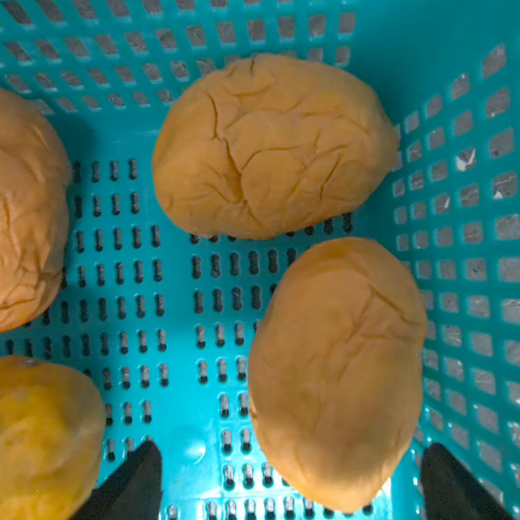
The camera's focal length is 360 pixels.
> What's the left-right separation from the fingertips to the bigger potato at (279, 141)? Answer in a sentence.
I'd say 0.007 m left.
> 0.09 m forward along the gripper axis — would that still leave it short of the bigger potato at (279, 141)? Write 1 for yes and 0 for no.
0
> which way in the cam pic up or down so the jaws face the bigger potato at (279, 141)
Tell me briefly.
Direction: up.
